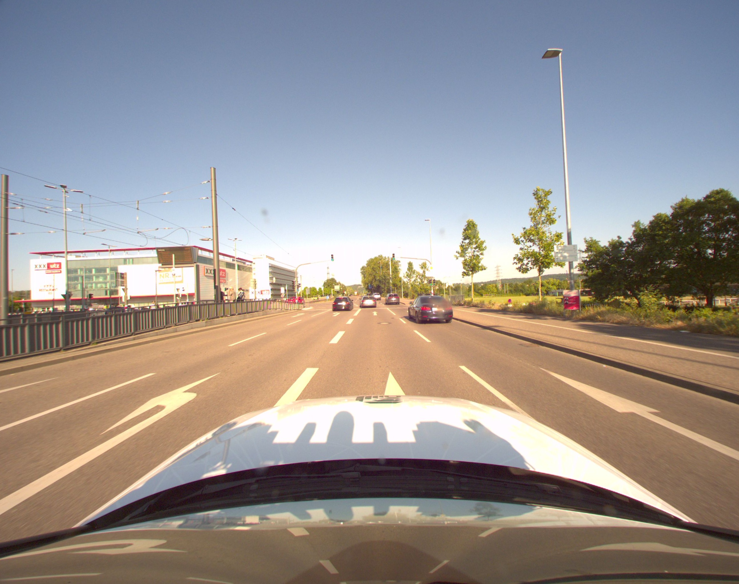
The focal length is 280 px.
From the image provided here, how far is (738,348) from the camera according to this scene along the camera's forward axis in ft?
18.9

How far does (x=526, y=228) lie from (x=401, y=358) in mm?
15090

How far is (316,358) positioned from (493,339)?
562 centimetres

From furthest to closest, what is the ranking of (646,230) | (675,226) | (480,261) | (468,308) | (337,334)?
(646,230), (675,226), (480,261), (468,308), (337,334)

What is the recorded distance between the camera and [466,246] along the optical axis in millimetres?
27798

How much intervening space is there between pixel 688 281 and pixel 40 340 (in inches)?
2068

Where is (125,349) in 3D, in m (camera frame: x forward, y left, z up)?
(8.38, 7.57, -1.77)

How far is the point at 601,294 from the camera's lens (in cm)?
3903

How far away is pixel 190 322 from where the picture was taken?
1285cm

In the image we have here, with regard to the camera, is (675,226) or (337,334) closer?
(337,334)

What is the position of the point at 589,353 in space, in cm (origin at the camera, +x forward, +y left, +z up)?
(617, -479, -139)

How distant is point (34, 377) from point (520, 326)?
1384 centimetres

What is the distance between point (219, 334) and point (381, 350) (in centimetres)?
781

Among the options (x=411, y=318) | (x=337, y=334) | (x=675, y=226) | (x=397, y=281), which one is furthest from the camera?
(x=397, y=281)

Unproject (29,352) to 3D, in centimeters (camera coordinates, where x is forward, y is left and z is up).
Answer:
(658, 821, -147)

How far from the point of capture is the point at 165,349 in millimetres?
8315

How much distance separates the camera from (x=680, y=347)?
6.10m

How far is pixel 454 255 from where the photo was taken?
2857 cm

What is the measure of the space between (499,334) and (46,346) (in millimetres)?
13019

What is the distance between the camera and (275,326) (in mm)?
14448

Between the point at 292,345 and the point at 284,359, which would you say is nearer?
the point at 284,359

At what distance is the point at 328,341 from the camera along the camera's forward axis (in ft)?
30.0
